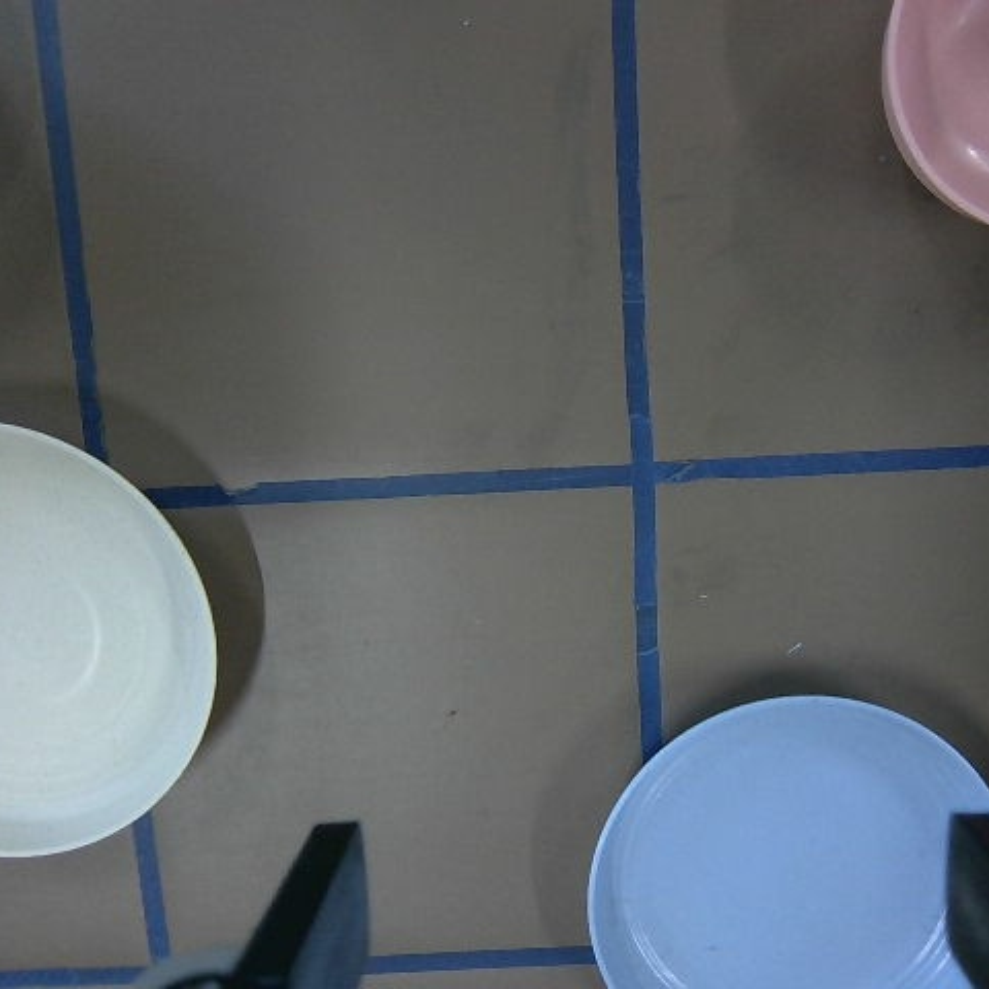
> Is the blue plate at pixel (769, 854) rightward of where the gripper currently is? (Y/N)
Y
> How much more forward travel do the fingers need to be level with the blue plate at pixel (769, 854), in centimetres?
28.9
